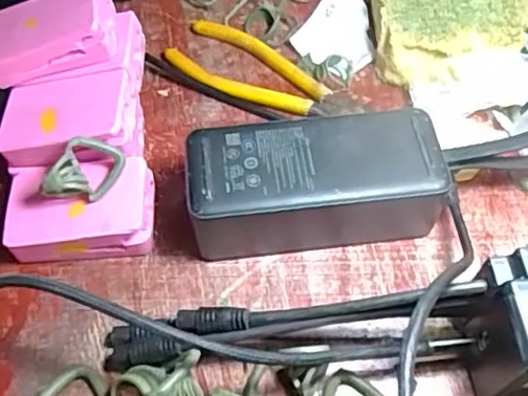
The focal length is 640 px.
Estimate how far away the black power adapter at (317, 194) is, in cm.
33.6
